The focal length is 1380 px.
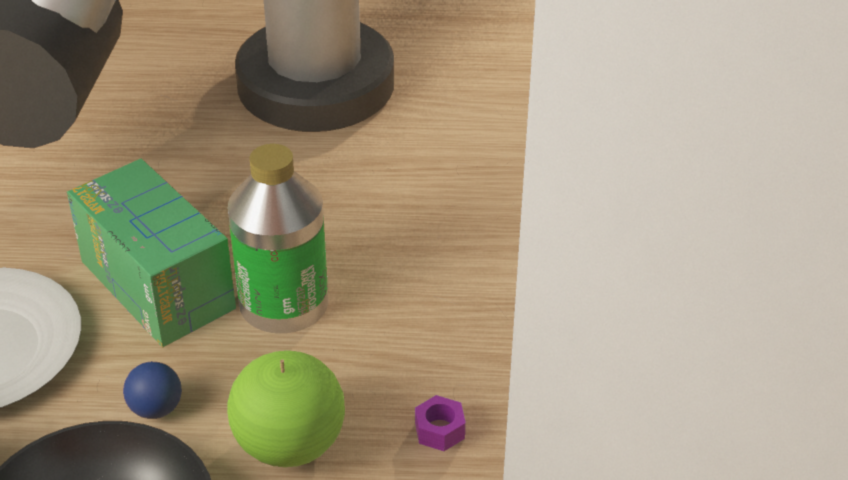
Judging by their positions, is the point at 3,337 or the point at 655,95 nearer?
the point at 655,95

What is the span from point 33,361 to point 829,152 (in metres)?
0.726

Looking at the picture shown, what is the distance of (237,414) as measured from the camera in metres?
0.895

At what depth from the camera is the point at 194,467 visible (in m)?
0.891

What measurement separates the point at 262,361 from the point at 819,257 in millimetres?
548

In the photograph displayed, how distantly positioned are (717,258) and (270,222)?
53.2 centimetres

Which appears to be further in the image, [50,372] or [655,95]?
[50,372]

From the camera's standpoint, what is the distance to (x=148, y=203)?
102.1cm

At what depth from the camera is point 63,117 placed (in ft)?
3.373

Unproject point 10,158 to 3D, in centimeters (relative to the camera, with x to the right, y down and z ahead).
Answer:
(-35.3, -7.0, 117.7)

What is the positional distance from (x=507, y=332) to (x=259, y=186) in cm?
21.6

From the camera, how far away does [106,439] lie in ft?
3.001

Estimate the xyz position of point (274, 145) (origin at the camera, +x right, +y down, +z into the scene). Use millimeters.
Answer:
(-105, -66, 964)

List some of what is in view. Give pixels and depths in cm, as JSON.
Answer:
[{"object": "nut", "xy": [440, 433], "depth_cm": 92.9}, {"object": "box", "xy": [153, 251], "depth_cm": 98.1}]

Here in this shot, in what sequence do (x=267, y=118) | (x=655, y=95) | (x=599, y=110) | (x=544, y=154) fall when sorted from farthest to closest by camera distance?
(x=267, y=118) → (x=544, y=154) → (x=599, y=110) → (x=655, y=95)

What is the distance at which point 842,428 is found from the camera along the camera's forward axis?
43.0cm

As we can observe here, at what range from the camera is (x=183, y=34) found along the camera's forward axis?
132.1cm

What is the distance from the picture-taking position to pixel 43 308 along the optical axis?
102.6cm
